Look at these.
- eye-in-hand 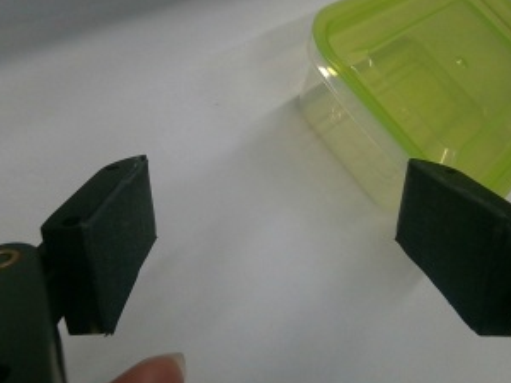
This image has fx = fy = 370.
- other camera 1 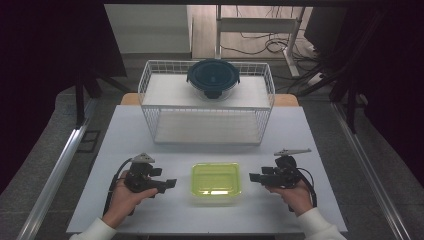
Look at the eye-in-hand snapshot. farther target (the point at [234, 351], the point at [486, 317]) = The point at [234, 351].
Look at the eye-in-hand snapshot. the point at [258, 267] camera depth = 161 millimetres.
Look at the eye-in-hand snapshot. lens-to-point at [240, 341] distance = 147 millimetres.
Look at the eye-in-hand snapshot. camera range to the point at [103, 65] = 177 millimetres.
